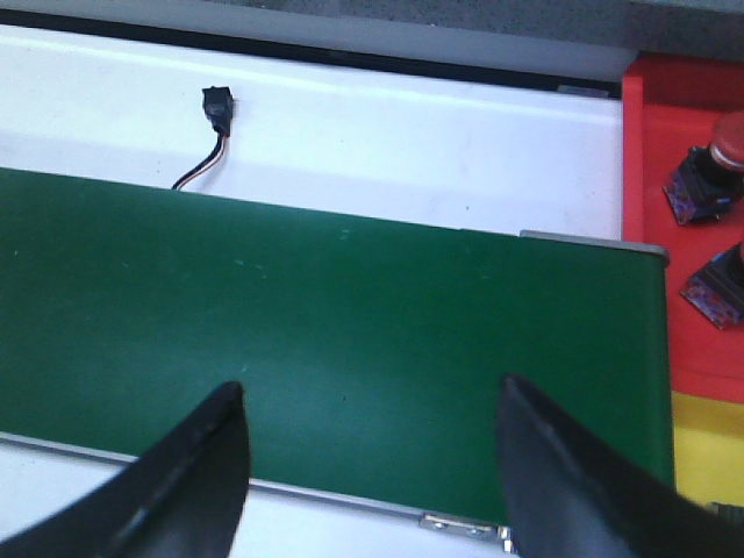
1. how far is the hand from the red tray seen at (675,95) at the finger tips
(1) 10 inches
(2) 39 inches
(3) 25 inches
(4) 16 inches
4
